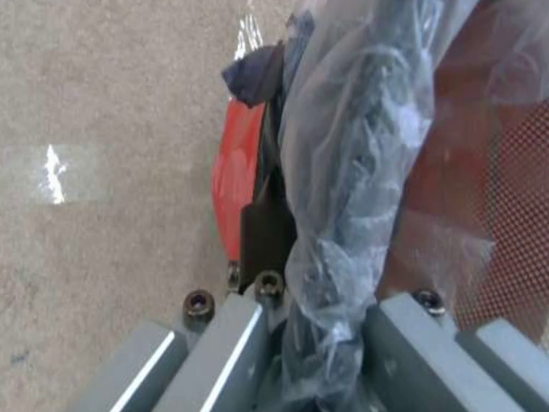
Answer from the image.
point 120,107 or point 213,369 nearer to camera Pretty sure it's point 213,369.
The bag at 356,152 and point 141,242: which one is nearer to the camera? The bag at 356,152, it seems.
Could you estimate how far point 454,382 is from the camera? It's roughly 72 mm from the lens.
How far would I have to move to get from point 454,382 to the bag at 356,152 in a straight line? About 40 mm apart.
